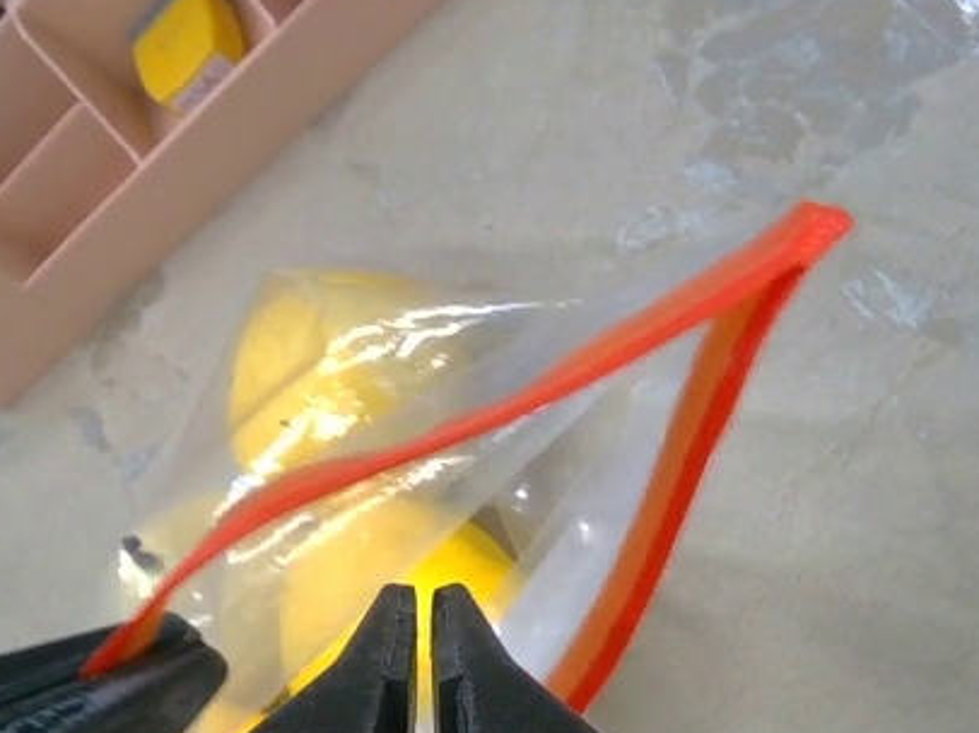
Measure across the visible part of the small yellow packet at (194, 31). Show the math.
Physical span ≈ 4.9 cm
Opposite edges: (137, 79), (230, 2)
Span in pixels = √((230 - 137)² + (79 - 2)²) = 121 px
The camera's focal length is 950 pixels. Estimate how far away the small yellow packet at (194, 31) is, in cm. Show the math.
Depth = focal length · physical span / span in pixels = 950 · 4.9 / 121 = 38.5 cm
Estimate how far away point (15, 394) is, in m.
0.474
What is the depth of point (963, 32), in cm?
26.2
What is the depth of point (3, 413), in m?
0.484
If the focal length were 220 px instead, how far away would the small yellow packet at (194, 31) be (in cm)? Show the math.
Depth = focal length · physical span / span in pixels = 220 · 4.9 / 121 = 8.9 cm
